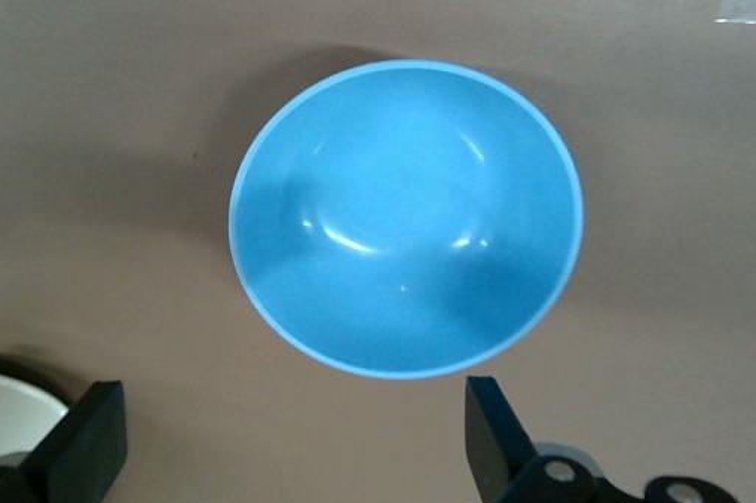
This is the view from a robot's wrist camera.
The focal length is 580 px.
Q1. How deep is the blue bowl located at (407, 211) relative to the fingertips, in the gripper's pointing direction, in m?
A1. The blue bowl located at (407, 211): 0.113 meters.

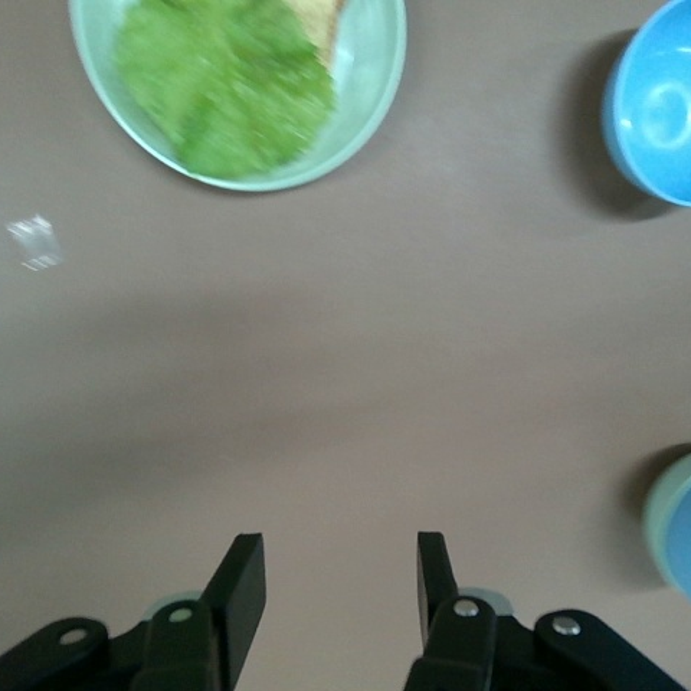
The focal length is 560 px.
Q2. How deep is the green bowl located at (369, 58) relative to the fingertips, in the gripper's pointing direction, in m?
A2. The green bowl located at (369, 58): 0.228 meters.

